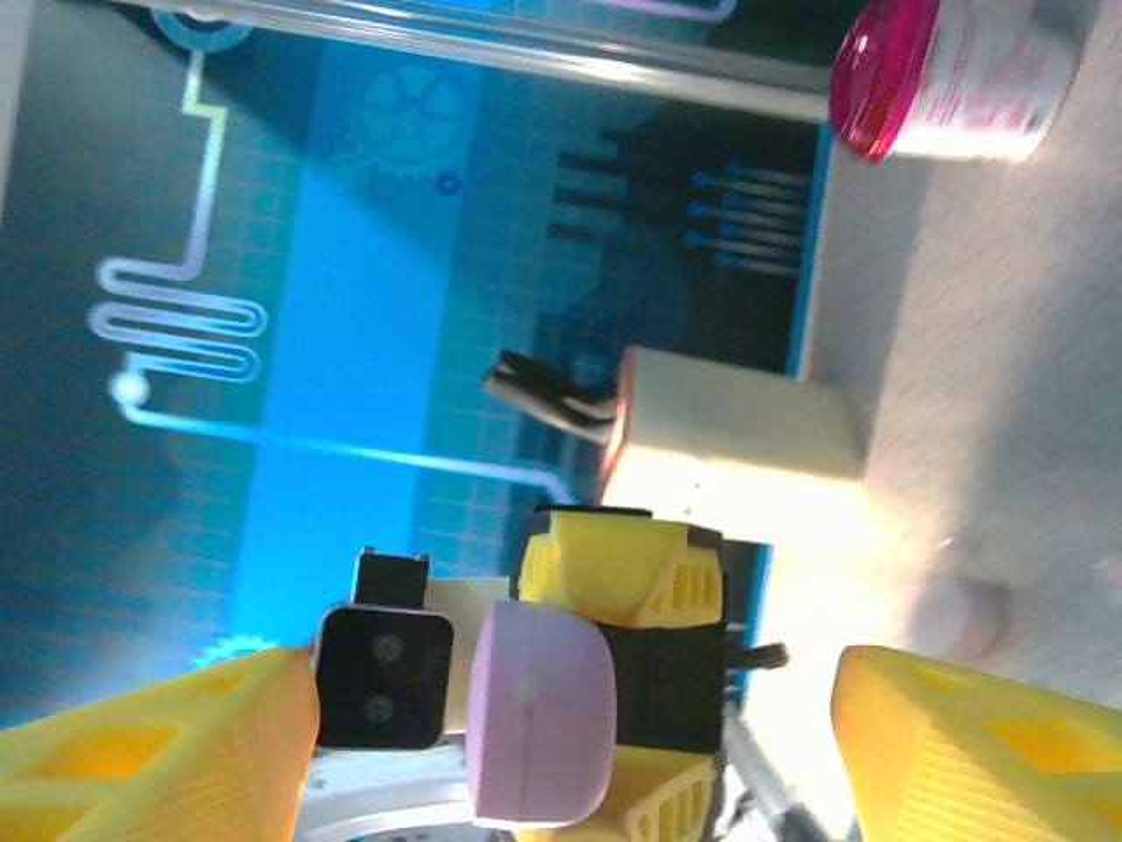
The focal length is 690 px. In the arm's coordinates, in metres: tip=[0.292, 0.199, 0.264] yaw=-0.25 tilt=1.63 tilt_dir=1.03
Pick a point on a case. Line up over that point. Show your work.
Case: pixel (542, 711)
Where the gripper would land: right of the picture
Gap right in the picture ≈ -0.019 m
Gap up in the picture ≈ 0.022 m
Picture right, in the arm's axes = (cos(yaw), sin(yaw)) = (cos(-0.25), sin(-0.25)) = (0.969, -0.247)
Picture up, in the arm's axes = (-sin(yaw), cos(yaw)) = (0.247, 0.969)
Move = gap right × picture right + gap up × picture up = -0.019 × (0.969, -0.247) + 0.022 × (0.247, 0.969) = (-0.013, 0.026) m
Target = tip + move = (0.292, 0.199) + (-0.013, 0.026) = (0.279, 0.225) m
Distance to move = √((-0.013)² + 0.026²) = 0.029 m
Lined up before the move (within 0.02 m)? 0.029 ≥ 0.02, so no
